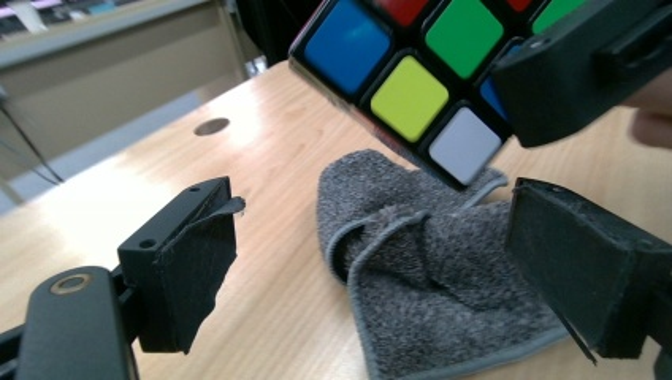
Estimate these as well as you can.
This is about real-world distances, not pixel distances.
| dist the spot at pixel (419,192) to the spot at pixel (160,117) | 1.61 m |
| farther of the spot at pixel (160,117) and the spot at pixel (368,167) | the spot at pixel (160,117) |
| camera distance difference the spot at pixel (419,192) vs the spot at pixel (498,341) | 0.07 m |
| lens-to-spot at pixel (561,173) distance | 0.27 m |
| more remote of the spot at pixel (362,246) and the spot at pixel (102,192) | the spot at pixel (102,192) |
